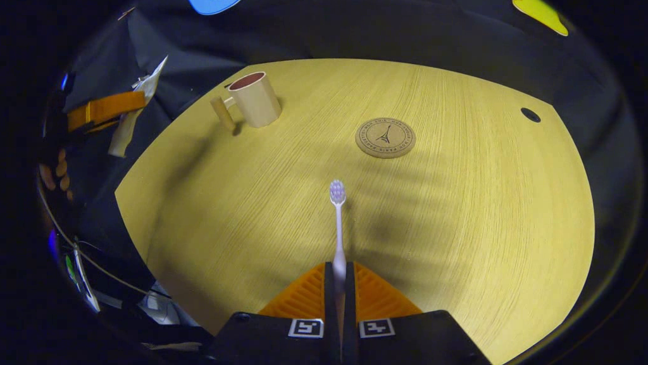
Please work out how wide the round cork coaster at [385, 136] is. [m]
Just about 0.094 metres.
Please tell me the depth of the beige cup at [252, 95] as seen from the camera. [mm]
About 311 millimetres.
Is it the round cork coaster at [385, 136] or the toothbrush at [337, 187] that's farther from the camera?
The round cork coaster, I'd say.
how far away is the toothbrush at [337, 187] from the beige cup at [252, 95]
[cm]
Around 26.1 centimetres.
